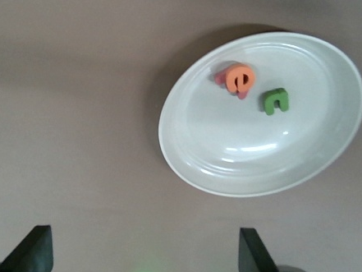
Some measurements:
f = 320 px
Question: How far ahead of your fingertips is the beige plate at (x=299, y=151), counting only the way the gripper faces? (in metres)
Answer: 0.189 metres

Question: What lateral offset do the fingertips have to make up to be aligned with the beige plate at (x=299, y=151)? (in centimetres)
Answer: Right by 15.7 centimetres

